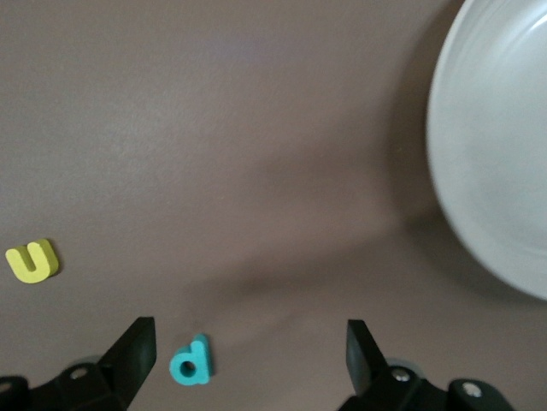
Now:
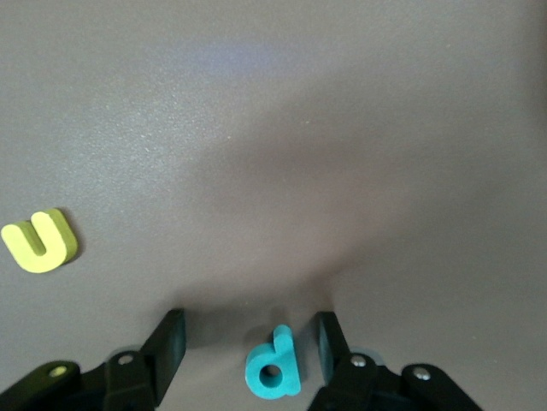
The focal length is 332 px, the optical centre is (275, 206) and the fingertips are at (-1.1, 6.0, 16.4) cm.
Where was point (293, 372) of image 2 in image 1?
[204, 367]
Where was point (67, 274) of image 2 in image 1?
[50, 285]
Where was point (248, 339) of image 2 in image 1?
[175, 342]
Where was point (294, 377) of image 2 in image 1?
[204, 370]
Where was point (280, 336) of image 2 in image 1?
[195, 341]
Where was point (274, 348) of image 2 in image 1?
[191, 349]
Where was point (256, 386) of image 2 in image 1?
[177, 376]
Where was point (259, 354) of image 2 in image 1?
[180, 353]
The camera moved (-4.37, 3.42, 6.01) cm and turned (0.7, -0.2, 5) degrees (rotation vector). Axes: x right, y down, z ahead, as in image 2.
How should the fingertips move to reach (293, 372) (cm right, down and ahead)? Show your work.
Match in image 1: (204, 367)
Lens distortion: small
With the camera's turn undone = (204, 367) rotated by (-0.7, 0.2, -5) degrees = (219, 377)
Disparity in x = 219 − 293 = -74 px
Pixels from centre = 219 − 275 = -56 px
Depth = (focal length × move right − pixels from centre × move ahead) ÷ disparity = (332 × (-4.37) − (-56) × 6.01) ÷ (-74) = (-1450.84 − (-336.56)) ÷ (-74) = -1114.28 ÷ (-74) = 15.1 cm
Right of the camera = (x − centre x) × depth ÷ focal length = (293 − 275) × 15.1 ÷ 332 = 0.8 cm
Down from the camera = (y − centre y) × depth ÷ focal length = (372 − 206) × 15.1 ÷ 332 = 7.5 cm
Offset = (right, down, depth) − fingertips = (0.8, 7.5, 15.1) − (-1.1, 6.0, 16.4) = (1.9, 1.5, -1.3) cm
Between the fingers? maybe
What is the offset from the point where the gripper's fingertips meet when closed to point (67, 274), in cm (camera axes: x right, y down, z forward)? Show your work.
Match in image 1: (50, 285)
Lens distortion: small, but there's too little parallax to triangulate reliably
Depth ≈ 14.9 cm
Right of the camera ≈ -9.5 cm
Down from the camera ≈ 3.1 cm
Offset = (right, down, depth) − fingertips = (-9.5, 3.1, 14.9) − (-1.1, 6.0, 16.4) = (-8.4, -2.9, -1.5) cm
Between the fingers? no
